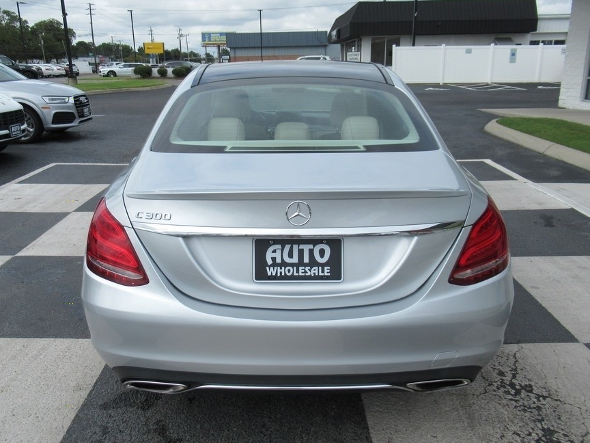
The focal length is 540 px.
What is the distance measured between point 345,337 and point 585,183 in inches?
240

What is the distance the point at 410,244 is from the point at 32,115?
10245 millimetres

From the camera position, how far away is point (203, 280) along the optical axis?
6.71ft

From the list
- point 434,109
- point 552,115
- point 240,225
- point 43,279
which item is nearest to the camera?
point 240,225

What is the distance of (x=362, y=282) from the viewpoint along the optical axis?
205 cm

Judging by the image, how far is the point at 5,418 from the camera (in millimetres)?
2549

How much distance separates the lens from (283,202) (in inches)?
79.7

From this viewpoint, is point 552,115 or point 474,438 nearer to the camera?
point 474,438

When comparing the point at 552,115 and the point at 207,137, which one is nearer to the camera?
the point at 207,137

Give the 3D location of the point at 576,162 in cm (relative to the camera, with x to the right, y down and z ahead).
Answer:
(404, -85, 794)

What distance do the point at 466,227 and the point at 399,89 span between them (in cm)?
131

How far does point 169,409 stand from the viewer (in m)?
2.65

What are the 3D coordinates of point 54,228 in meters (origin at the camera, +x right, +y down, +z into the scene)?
(-2.40, 0.07, 5.34)

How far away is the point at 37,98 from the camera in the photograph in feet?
34.2

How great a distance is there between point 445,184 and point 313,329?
783 millimetres

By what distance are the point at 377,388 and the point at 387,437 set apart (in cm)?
48

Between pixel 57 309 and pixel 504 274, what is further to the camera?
pixel 57 309

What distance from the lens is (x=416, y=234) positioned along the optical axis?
2.04 metres

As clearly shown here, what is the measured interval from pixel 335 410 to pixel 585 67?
15.4 meters

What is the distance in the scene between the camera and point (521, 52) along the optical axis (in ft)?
105

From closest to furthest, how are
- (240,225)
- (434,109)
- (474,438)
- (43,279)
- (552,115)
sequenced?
(240,225) → (474,438) → (43,279) → (552,115) → (434,109)

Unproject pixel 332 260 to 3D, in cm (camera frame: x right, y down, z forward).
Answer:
(14, 15, 205)

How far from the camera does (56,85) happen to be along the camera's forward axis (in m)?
11.1
